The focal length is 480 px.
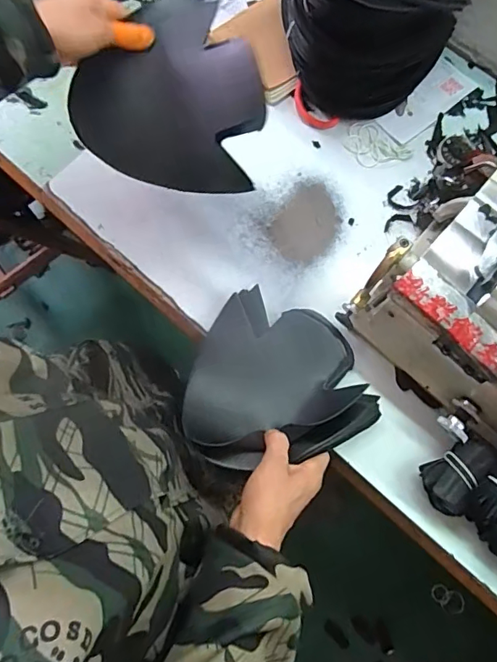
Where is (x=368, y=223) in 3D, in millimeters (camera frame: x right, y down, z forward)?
(156, -143, 589)

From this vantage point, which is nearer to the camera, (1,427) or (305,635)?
(1,427)

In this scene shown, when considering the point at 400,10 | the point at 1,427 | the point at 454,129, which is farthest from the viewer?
the point at 454,129

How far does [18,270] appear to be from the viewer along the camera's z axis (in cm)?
124.9

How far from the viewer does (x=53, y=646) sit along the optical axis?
0.253m

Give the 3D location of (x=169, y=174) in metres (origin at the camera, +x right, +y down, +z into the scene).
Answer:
(-0.075, -0.159, 0.473)

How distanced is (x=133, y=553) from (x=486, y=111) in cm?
65.1

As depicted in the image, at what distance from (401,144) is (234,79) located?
0.270m

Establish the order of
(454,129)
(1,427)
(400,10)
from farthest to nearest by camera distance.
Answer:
1. (454,129)
2. (400,10)
3. (1,427)

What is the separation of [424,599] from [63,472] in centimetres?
116.4

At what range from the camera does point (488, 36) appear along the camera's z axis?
582 millimetres

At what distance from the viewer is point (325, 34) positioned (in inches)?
19.37

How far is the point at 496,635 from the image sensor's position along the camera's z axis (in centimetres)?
114.8

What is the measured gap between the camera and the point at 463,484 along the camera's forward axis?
1.581 feet

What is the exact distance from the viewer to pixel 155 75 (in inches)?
18.25

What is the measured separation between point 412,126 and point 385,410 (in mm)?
380

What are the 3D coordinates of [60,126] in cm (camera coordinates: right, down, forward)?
(-24.9, -28.4, 65.9)

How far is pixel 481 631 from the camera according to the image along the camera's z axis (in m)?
1.160

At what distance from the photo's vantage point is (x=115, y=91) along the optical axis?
1.532 feet

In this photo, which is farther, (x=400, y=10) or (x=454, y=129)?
(x=454, y=129)

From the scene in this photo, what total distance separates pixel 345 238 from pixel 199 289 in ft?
0.629

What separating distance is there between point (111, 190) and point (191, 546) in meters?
0.425

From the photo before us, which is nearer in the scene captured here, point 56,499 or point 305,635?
point 56,499
